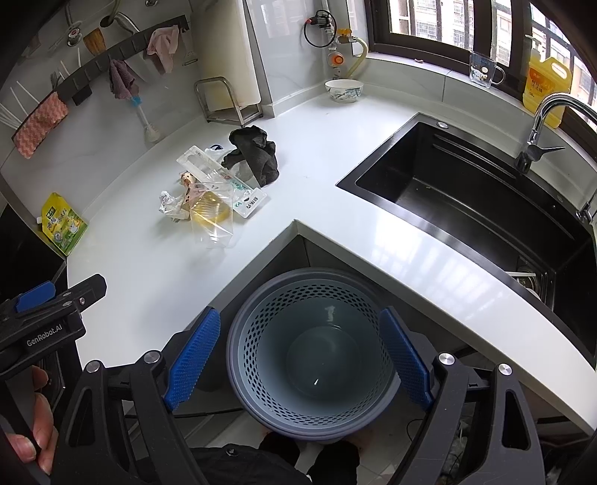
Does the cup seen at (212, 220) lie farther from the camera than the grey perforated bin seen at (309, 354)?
no
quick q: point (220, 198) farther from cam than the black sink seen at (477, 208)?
no
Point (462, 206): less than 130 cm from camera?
yes
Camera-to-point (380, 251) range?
approximately 29.3 cm
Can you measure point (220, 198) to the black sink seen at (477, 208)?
approximately 68.1 cm
